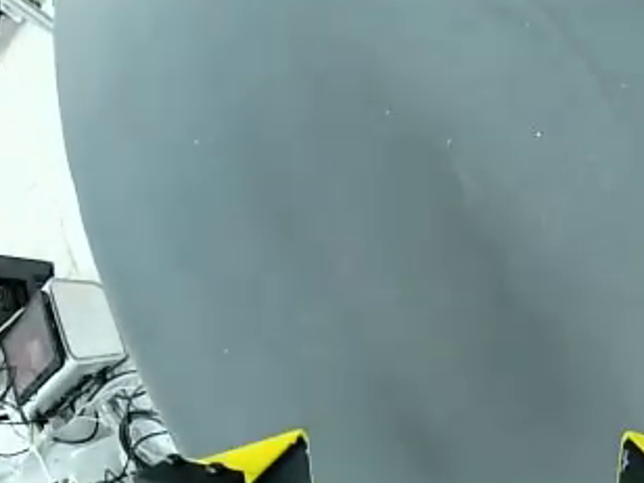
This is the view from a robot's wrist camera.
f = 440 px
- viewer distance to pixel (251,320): 27.0 centimeters
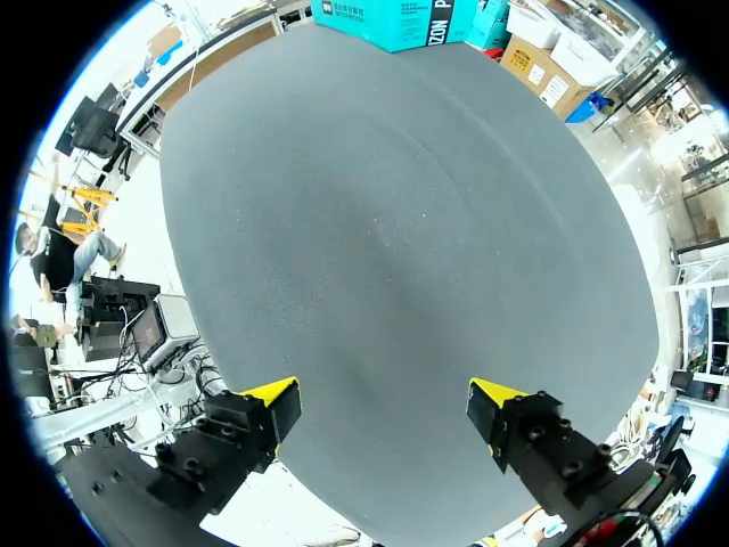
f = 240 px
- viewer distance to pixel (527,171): 25.9 centimeters
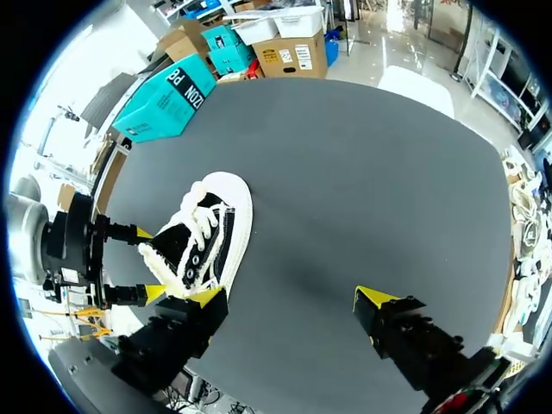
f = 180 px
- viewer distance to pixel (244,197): 25.3 centimeters
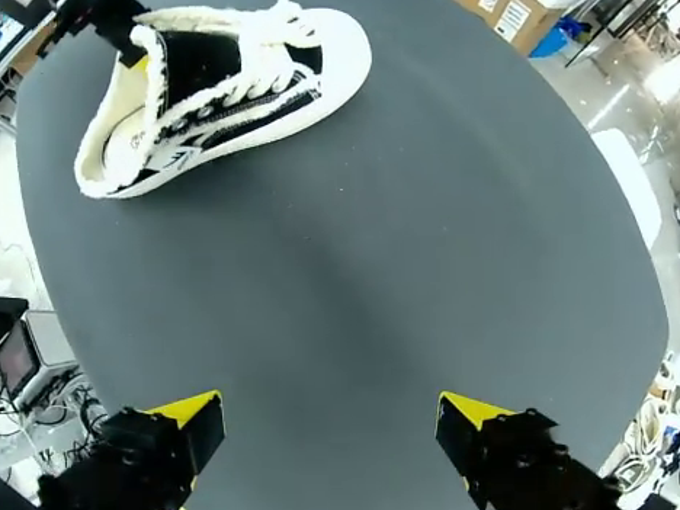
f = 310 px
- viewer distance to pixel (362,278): 25.0 centimeters
